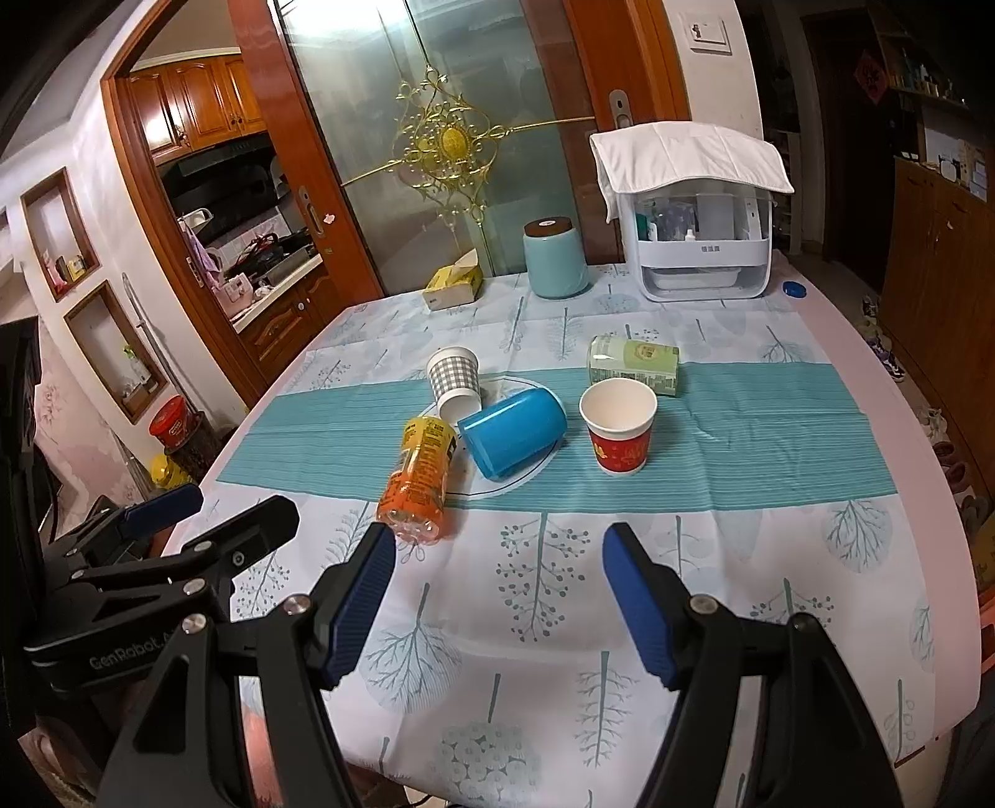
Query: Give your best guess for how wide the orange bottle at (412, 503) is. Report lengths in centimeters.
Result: About 5.5 cm, judging by the image.
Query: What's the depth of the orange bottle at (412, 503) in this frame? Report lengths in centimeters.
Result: I'd estimate 33.0 cm.
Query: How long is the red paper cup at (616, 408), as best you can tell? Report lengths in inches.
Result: Best guess, 3.6 in.
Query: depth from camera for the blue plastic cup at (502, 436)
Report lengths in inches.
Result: Roughly 14.7 in from the viewpoint.
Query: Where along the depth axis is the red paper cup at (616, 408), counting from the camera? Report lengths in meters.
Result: I'd say 0.341 m.
